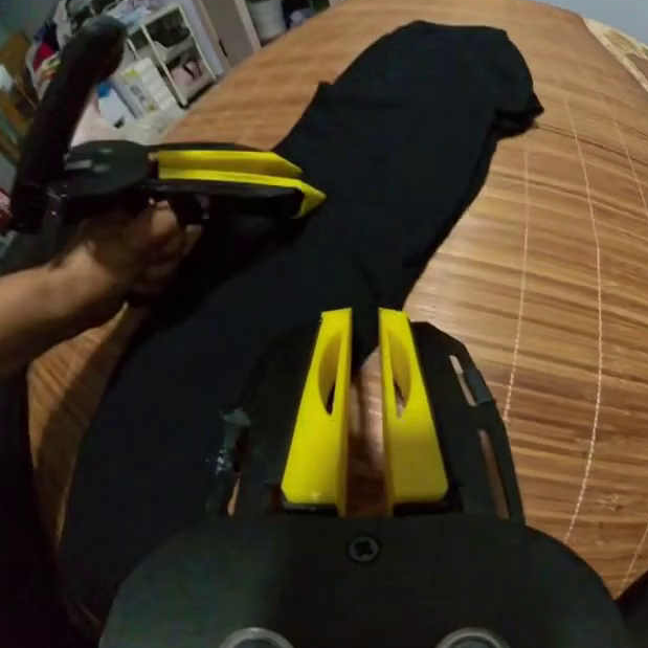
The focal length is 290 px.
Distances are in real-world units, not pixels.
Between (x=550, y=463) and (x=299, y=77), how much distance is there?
0.51 metres

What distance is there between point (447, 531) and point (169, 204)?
21.2 cm

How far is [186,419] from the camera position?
0.18 meters

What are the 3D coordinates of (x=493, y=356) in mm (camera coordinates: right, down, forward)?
(99, 19, 152)

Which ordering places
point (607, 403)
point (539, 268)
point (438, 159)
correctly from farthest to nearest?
point (438, 159), point (539, 268), point (607, 403)

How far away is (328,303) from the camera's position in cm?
18.3

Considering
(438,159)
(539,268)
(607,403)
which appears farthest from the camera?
(438,159)

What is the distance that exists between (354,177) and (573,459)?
0.25 metres

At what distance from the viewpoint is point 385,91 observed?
10.05 inches

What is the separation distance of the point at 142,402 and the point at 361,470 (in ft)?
0.55

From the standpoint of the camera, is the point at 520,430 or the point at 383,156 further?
the point at 383,156

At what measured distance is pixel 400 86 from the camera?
0.25 m

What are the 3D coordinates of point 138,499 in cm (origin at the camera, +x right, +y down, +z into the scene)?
(-14.2, 12.6, 17.1)

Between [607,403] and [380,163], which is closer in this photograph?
[607,403]

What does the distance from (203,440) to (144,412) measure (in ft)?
0.20

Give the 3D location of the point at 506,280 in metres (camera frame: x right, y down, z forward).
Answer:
(0.118, -0.030, 0.165)

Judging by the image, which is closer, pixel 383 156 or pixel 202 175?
pixel 202 175

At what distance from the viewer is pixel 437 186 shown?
19.6 centimetres

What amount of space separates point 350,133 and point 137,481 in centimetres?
33.9

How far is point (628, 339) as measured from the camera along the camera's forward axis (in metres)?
0.12

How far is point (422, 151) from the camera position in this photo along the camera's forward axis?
8.33 inches

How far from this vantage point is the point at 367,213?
20.2 centimetres

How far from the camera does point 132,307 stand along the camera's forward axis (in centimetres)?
23.3
